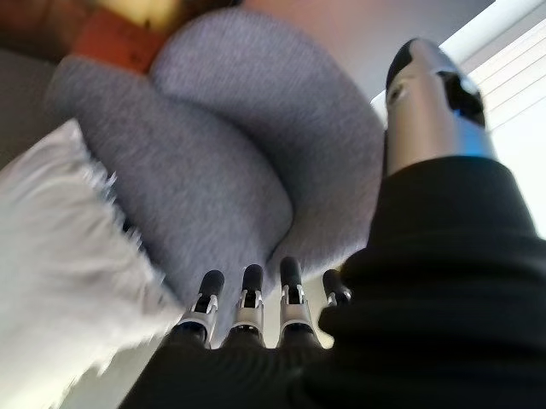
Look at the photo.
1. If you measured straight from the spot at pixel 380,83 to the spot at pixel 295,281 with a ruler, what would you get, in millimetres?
977 mm
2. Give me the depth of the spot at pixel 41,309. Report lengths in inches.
13.8 in
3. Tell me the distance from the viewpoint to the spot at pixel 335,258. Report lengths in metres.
0.541 m
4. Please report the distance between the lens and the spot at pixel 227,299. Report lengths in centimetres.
45.8 cm
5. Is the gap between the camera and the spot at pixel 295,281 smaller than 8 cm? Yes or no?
no
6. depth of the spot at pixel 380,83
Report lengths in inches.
35.6 in
